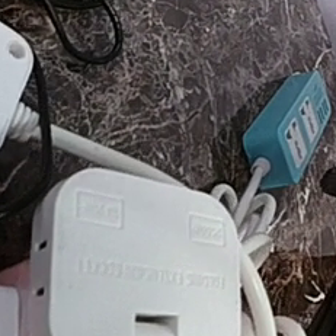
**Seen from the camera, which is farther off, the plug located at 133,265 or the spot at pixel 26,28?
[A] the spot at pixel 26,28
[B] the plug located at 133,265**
[A]

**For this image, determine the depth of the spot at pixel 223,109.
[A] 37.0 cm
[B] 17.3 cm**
[A]

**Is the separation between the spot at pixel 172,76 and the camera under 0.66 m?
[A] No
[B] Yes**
[B]

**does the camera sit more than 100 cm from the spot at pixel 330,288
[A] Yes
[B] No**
[B]

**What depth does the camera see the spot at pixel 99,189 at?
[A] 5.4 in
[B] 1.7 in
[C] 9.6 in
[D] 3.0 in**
[A]

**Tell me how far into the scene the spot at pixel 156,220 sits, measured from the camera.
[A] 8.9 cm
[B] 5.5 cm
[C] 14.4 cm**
[C]

